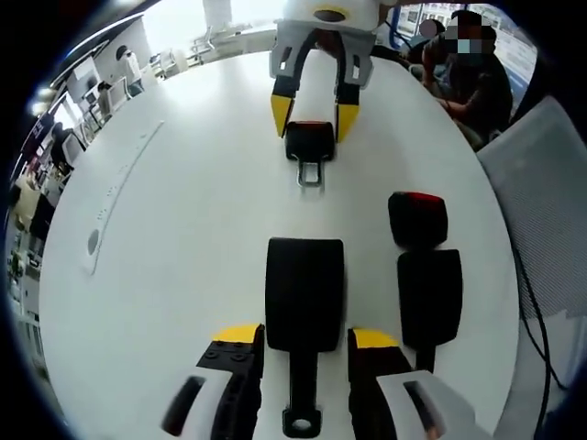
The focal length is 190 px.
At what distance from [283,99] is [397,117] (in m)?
0.183

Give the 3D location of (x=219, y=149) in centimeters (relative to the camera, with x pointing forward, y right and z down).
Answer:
(20.2, -10.0, -10.2)

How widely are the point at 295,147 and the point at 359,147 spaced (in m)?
0.078

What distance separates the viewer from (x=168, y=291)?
0.450 feet

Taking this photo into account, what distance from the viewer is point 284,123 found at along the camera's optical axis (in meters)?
0.178

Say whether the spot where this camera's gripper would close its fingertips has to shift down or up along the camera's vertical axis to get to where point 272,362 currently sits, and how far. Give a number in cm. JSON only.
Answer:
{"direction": "down", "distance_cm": 3.7}

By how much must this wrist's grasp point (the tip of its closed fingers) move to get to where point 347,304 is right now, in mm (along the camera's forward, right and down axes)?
(21, 30, -6)

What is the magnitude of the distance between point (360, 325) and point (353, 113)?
0.633ft

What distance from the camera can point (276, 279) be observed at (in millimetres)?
115

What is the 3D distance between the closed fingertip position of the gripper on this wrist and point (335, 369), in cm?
4.5

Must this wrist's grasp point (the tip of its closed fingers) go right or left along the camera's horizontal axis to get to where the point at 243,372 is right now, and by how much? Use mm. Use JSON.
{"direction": "left", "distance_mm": 27}

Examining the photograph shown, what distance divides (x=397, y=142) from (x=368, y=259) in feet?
0.537

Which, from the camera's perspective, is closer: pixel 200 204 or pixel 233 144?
pixel 200 204

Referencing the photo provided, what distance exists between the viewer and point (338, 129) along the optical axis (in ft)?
0.576

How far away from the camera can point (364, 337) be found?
88 millimetres

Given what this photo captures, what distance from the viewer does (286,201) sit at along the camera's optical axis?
17.2 centimetres

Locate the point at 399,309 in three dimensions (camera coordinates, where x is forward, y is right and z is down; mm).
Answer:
(133, 77, 59)

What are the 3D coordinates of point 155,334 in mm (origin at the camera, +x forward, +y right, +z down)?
(119, -132, 89)

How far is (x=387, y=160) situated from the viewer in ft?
0.631

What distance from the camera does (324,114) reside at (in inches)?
8.91

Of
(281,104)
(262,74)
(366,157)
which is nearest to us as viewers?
(281,104)

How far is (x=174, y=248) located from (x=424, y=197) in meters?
0.228

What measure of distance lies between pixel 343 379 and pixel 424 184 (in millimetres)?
206

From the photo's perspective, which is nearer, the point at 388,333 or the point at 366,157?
the point at 388,333

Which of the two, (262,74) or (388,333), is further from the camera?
(262,74)

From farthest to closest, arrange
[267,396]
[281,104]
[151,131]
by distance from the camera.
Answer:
[151,131] → [281,104] → [267,396]

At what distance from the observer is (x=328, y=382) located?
0.368 ft
